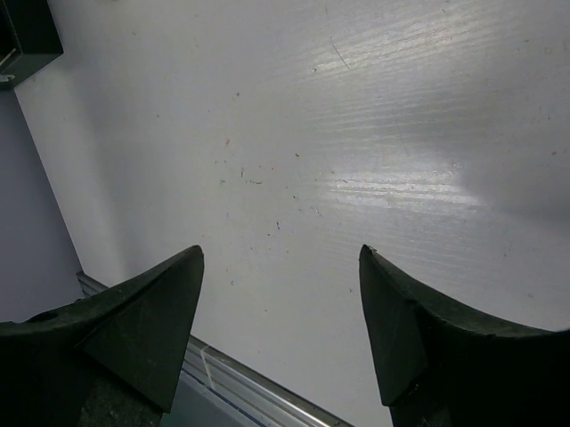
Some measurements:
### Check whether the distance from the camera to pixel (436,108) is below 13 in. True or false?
true

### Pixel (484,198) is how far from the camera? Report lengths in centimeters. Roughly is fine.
Around 17 cm.

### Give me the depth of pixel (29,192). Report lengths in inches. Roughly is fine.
Its depth is about 28 in.

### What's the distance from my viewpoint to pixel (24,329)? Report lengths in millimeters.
I'd say 62 mm.

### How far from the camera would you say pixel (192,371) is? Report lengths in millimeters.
That's 500 mm.

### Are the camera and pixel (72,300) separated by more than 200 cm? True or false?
false

